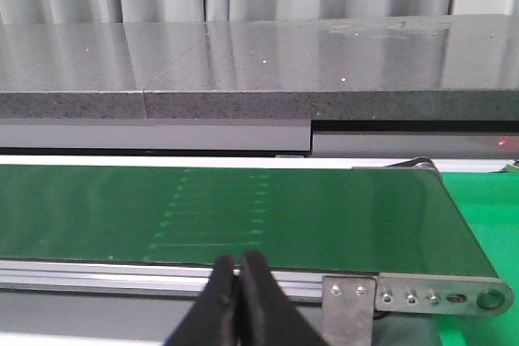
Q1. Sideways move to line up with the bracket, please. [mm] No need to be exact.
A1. 69 millimetres right.

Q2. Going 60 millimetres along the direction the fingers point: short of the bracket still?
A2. Yes.

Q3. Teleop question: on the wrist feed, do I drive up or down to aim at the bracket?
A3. Down.

